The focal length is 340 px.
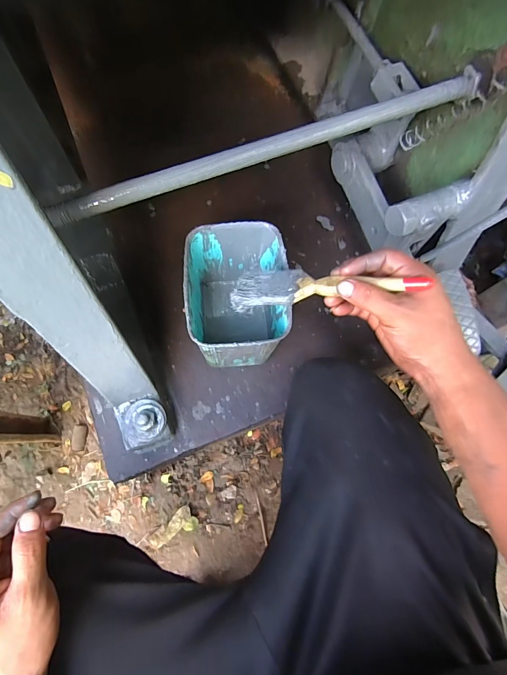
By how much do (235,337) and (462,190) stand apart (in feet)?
1.048

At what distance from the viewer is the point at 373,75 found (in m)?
0.457

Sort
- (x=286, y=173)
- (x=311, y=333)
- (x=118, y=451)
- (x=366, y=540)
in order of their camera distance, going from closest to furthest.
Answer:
1. (x=366, y=540)
2. (x=118, y=451)
3. (x=311, y=333)
4. (x=286, y=173)

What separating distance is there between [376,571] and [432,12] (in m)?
0.600

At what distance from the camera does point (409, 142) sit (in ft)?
1.584

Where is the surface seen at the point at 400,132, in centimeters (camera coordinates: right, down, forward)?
(19.3, -27.3, 47.8)

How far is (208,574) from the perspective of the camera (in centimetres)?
60.6

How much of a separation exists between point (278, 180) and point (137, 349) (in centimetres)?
39.6

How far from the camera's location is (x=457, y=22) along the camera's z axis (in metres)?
0.390

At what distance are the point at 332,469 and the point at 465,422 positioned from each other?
0.450 ft

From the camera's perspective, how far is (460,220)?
0.425 metres

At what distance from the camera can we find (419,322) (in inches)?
11.45

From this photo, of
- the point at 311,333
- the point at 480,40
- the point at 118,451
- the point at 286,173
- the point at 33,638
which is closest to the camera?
the point at 33,638

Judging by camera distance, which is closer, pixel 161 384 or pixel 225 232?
pixel 225 232

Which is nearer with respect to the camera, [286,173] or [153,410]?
[153,410]

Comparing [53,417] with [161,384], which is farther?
[53,417]

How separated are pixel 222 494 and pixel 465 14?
0.750m

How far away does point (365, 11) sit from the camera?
0.475 metres

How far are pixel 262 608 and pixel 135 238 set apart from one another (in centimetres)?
56.0

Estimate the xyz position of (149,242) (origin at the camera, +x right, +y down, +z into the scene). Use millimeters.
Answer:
(-187, -168, 597)

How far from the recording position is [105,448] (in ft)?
1.604

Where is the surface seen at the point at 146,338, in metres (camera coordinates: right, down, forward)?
(-0.172, 0.002, 0.529)

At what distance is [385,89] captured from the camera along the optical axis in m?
0.446
